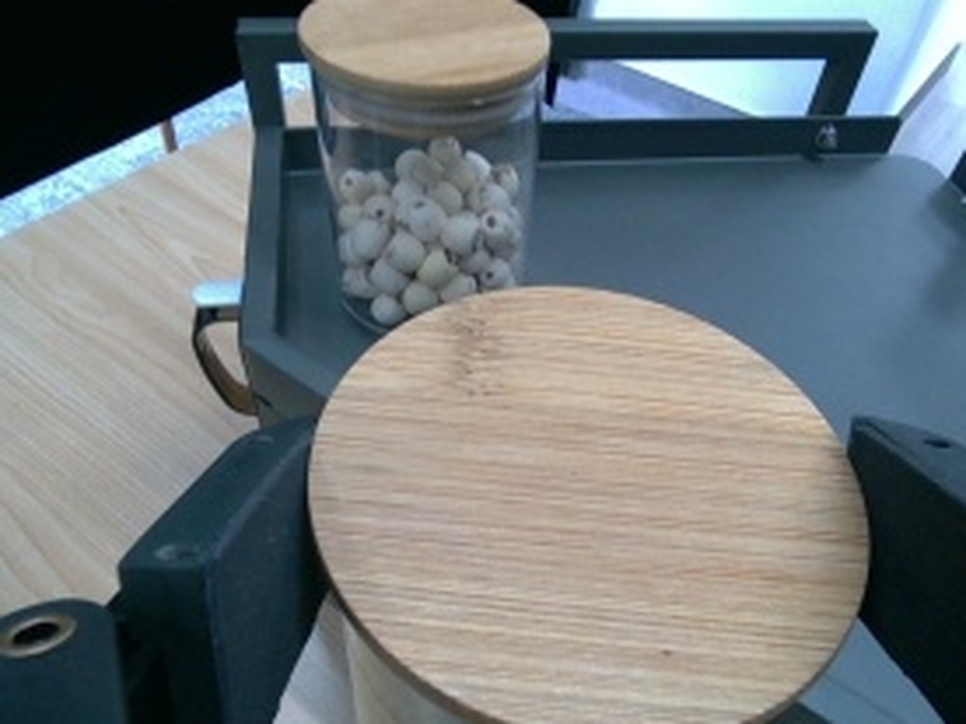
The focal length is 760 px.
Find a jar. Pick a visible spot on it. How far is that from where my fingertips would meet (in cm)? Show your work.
Where the fingertips would meet: at (576, 463), depth ≈ 11.2 cm
Jar: at (428, 64), depth ≈ 18.8 cm
Ahead = object depth − fingertip depth = 18.8 − 11.2 = 7.6 cm
Right of the fingertips ≈ -3.0 cm
Down from the fingertips ≈ -9.4 cm
Total distance = √(ahead² + right² + down²) = √(7.6² + (-3.0)² + (-9.4)²) = 12.5 cm
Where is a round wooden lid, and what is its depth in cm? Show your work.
Position in the image: (593, 529)
Opposite edges: (313, 519), (862, 519)
Size in the image = 862 − 313 = 549 px
Actual size ≈ 6.0 cm
Distance from the camera = focal length × actual size ÷ size in the image = 760 × 6.0 ÷ 549 = 8.3 cm
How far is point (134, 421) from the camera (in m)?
0.375
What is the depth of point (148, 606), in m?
0.064
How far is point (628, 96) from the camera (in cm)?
186.4
